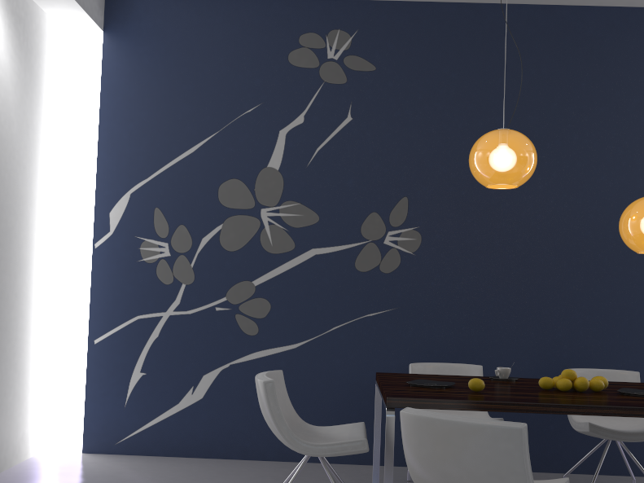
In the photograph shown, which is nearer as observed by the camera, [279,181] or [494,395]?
[494,395]

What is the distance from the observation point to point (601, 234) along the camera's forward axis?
537 centimetres

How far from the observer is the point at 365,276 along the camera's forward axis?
539cm

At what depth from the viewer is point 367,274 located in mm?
5397

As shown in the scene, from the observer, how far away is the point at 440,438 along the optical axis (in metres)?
2.65

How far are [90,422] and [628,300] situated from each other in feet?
13.5

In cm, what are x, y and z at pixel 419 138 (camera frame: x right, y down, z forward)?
(74, -78, 547)

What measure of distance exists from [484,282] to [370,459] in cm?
157

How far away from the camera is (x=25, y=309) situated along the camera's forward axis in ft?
16.5

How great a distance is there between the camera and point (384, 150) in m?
5.47

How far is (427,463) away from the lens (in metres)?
2.71

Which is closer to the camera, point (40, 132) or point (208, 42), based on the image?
point (40, 132)

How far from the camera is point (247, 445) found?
532 centimetres

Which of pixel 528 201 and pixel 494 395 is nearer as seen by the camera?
pixel 494 395

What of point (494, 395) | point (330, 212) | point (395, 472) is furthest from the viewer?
point (330, 212)

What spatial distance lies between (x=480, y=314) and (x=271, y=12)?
2.78 m

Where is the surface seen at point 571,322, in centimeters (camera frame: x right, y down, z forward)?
(185, 60, 532)

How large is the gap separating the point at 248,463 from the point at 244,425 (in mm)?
274

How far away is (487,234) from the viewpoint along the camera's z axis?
539cm

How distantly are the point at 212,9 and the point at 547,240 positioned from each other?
308 centimetres

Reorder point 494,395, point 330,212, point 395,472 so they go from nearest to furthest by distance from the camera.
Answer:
point 494,395 < point 395,472 < point 330,212

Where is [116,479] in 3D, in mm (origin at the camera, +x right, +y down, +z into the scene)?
(-1338, 1544, 4645)

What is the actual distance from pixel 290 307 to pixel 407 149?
4.85 ft
